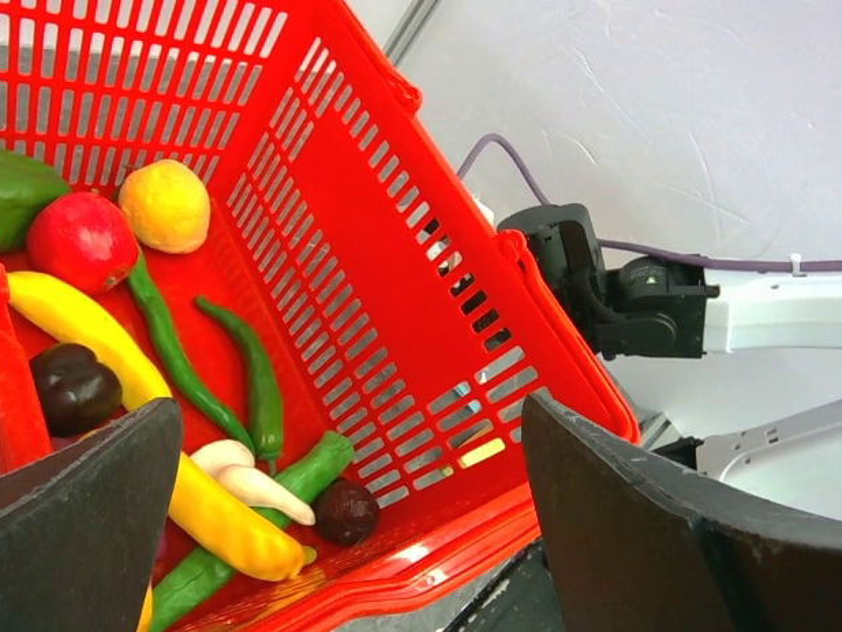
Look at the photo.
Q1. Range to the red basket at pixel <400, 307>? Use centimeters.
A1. Approximately 45.4 cm.

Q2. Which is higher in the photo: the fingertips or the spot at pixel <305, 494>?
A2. The fingertips.

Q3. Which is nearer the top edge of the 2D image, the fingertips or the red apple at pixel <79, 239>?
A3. The red apple at pixel <79, 239>.

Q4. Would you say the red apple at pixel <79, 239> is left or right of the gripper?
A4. Left.

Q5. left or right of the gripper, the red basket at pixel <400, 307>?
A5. Right.

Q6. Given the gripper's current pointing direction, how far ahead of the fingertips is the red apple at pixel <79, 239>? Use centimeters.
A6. Approximately 24.2 cm.

